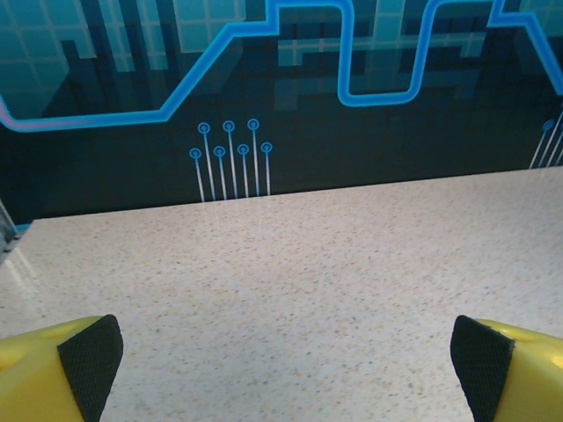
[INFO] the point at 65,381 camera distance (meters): 0.07
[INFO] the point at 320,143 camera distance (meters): 0.55
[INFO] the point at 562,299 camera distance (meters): 0.39
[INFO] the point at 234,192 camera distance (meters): 0.57
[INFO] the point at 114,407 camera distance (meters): 0.30
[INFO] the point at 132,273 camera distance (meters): 0.43
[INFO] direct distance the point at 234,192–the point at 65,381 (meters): 0.51
